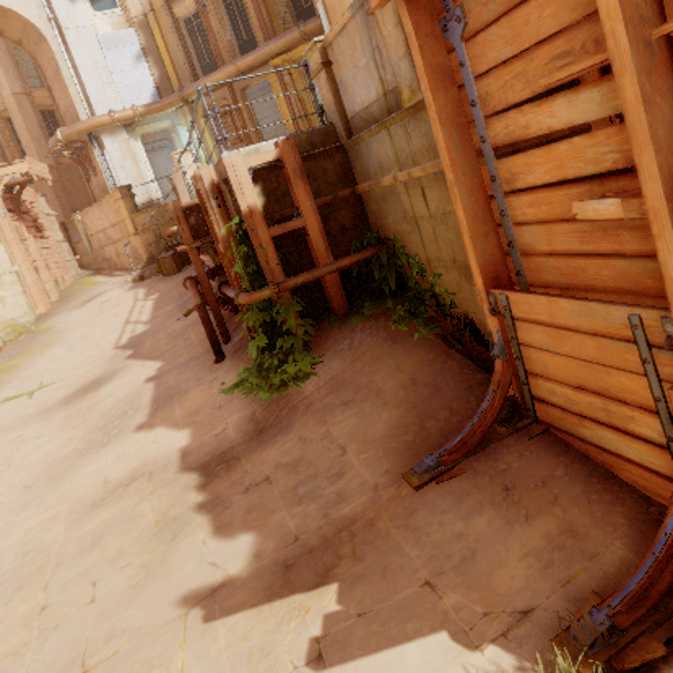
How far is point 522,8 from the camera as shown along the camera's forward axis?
339 cm

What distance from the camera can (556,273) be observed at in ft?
14.0

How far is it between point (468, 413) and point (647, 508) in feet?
6.10

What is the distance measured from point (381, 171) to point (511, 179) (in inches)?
112

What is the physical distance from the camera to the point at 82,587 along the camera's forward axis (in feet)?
17.5

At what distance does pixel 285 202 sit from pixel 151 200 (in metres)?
14.9

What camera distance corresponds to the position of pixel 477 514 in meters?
4.34

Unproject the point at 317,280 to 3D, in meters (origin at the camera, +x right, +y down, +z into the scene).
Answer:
(-0.26, -0.88, 7.77)

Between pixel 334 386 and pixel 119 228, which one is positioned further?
pixel 119 228

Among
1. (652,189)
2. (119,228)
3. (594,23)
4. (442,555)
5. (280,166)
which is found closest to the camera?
(652,189)

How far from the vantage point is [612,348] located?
3675 millimetres

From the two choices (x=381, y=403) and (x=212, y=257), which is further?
(x=212, y=257)

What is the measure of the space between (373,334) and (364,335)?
0.11m

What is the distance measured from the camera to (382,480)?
198 inches

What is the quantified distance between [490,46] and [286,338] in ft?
15.3

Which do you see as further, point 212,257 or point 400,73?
point 212,257

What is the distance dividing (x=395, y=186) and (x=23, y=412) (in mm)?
8412

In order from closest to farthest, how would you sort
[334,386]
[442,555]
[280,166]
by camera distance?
[442,555] < [334,386] < [280,166]

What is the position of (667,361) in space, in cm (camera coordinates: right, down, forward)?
(212, 15, 327)

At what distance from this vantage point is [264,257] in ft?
23.5

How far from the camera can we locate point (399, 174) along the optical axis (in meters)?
6.17

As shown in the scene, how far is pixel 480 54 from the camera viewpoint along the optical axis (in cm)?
396

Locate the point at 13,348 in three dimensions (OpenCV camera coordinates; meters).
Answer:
(-8.62, 0.23, 14.51)
